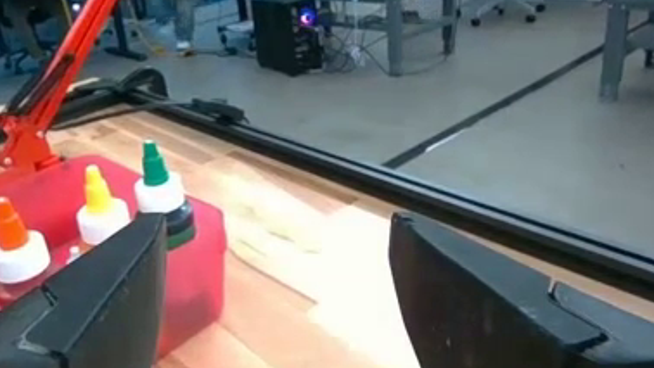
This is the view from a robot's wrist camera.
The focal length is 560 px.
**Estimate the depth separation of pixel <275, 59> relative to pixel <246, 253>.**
10.5 feet.

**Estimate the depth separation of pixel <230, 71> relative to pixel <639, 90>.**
2.7 feet.

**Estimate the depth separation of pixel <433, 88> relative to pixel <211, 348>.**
9.1 feet.

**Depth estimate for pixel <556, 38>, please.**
12.4 feet.

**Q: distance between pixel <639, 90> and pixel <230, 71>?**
7.5 feet.

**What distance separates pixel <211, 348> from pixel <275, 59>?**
11.2 feet.

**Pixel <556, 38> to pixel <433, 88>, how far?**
3.9 feet.

